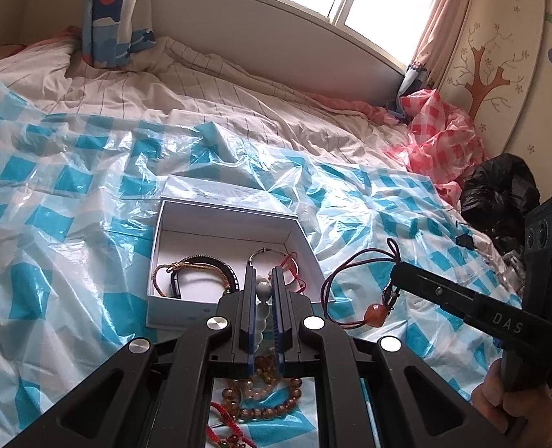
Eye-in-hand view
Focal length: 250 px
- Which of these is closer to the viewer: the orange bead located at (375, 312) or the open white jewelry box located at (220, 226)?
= orange bead
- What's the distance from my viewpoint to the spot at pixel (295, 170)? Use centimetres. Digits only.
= 51.1
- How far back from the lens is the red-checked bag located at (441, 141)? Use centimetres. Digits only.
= 92.0
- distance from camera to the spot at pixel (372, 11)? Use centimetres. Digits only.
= 93.2
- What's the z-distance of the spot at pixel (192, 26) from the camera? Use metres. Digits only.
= 0.688
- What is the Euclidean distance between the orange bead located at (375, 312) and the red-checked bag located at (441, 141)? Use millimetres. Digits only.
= 1104
